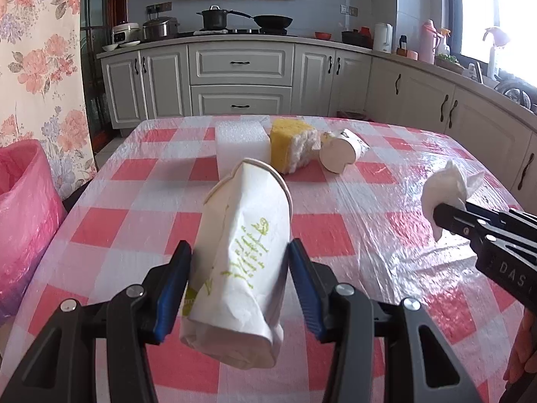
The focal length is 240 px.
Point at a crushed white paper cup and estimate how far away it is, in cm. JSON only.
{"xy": [241, 257], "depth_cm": 8.9}
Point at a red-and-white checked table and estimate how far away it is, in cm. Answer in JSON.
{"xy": [337, 242], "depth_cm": 20.3}
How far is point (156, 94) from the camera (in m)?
1.64
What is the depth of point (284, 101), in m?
1.61
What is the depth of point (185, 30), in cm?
175.5
